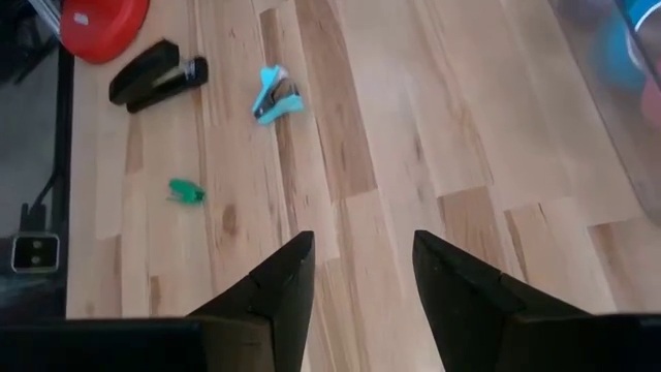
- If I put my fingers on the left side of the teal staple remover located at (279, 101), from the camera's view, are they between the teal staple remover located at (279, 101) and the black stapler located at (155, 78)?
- yes
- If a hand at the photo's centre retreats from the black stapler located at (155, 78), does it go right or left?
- right
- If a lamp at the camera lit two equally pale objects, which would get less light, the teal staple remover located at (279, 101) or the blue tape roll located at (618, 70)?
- the teal staple remover
